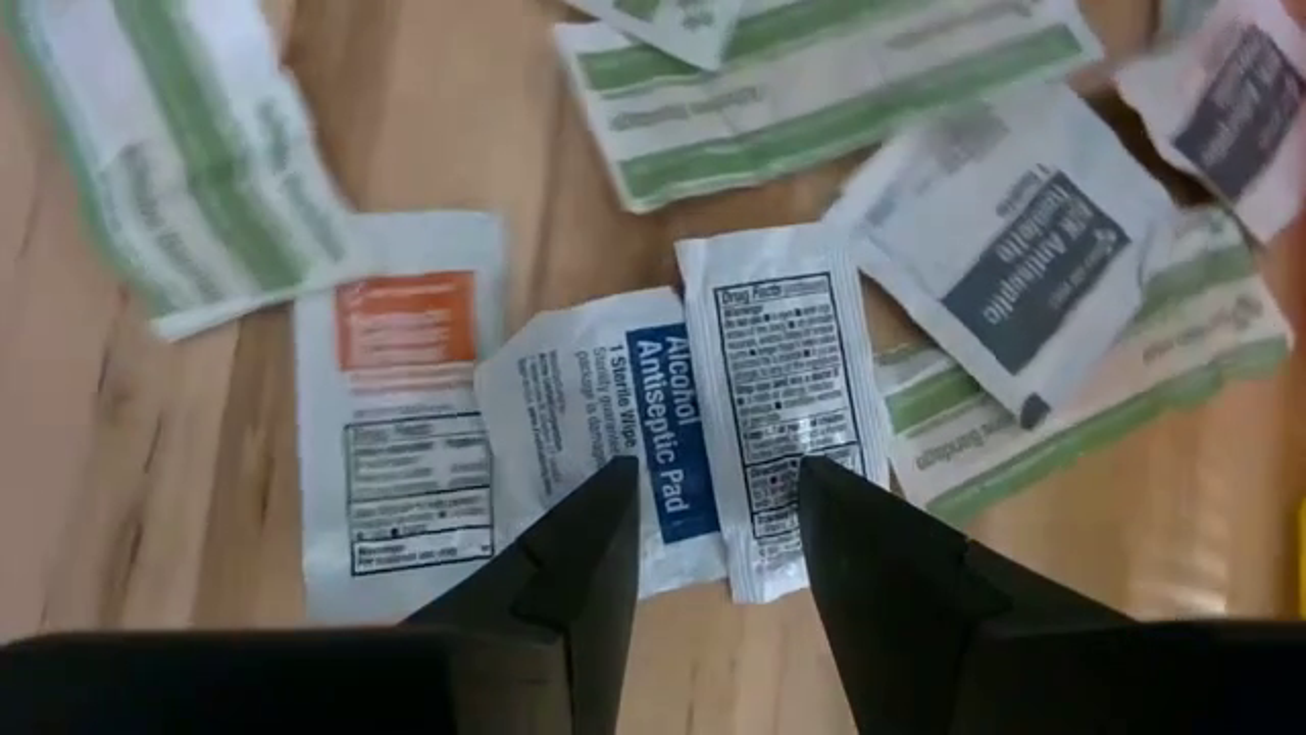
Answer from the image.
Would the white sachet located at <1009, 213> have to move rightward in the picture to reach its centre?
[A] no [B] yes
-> [A] no
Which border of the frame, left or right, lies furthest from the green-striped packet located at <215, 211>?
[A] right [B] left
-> [A] right
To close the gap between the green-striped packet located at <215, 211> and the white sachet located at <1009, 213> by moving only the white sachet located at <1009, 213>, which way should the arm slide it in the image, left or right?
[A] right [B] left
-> [B] left
